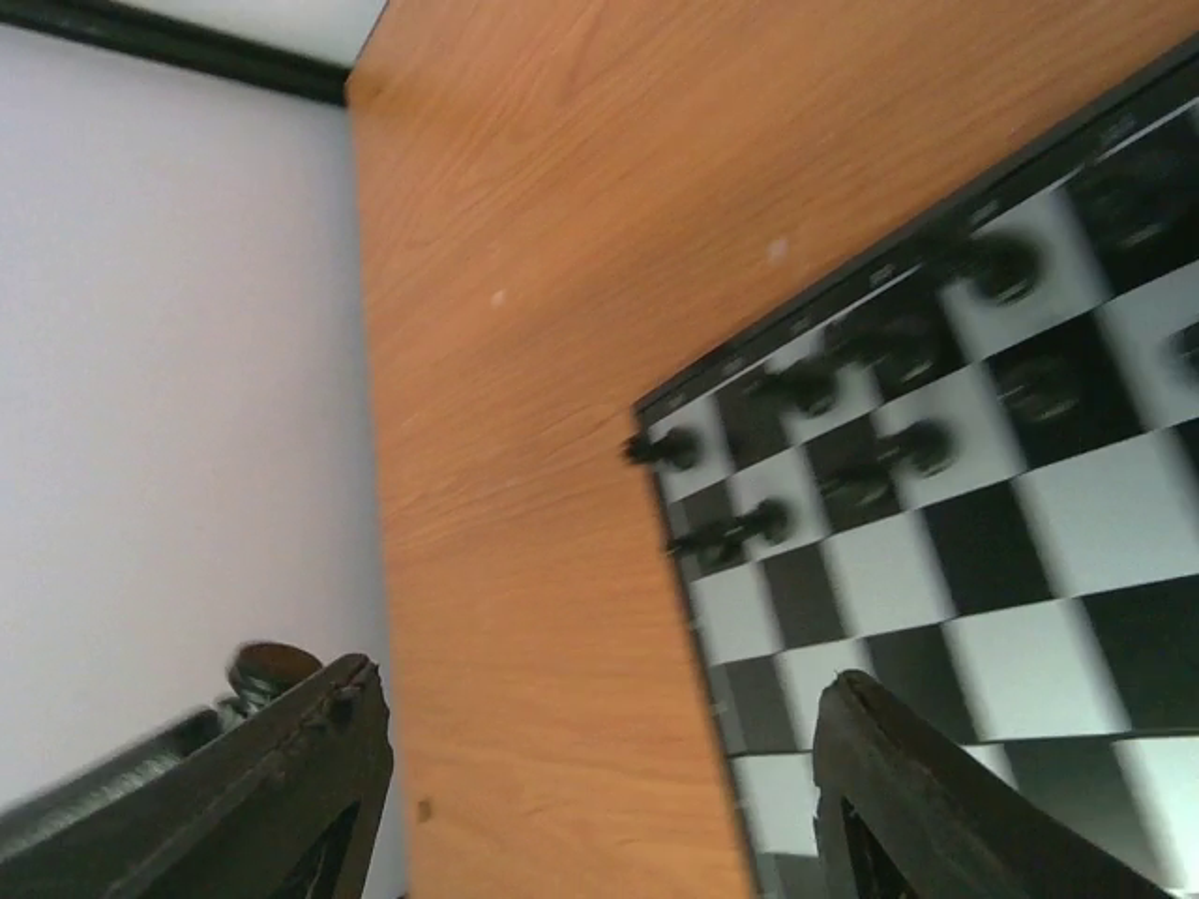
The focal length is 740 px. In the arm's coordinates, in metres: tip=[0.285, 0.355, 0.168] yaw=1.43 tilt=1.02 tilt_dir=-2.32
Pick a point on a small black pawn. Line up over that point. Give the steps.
Small black pawn: pixel (677, 448)
Going straight down, the gripper lands at: (1066, 584)
Error right in the image ≈ -0.128 m
Error up in the image ≈ 0.036 m
Image right, in the arm's axes = (cos(yaw), sin(yaw)) = (cos(1.43), sin(1.43)) = (0.140, 0.990)
Image up, in the arm's axes = (-sin(yaw), cos(yaw)) = (-0.990, 0.140)
Move = error right · image right + error up · image up = -0.128 · (0.140, 0.990) + 0.036 · (-0.990, 0.140) = (-0.054, -0.122) m
Goal = tip + move = (0.285, 0.355) + (-0.054, -0.122) = (0.231, 0.233) m
Distance to move = √((-0.054)² + (-0.122)²) = 0.133 m
Lined up to begin with (within 0.02 m)? 0.133 ≥ 0.02, so no
